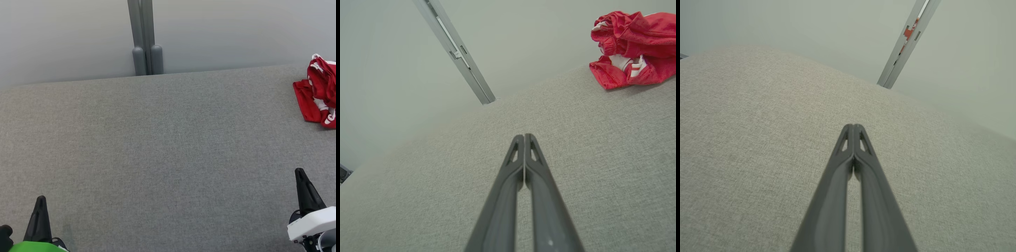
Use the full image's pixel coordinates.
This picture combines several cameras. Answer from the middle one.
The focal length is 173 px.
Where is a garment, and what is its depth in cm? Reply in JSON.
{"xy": [661, 46], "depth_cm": 22.7}
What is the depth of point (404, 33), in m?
0.645
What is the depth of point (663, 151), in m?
0.173
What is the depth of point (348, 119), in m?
0.830
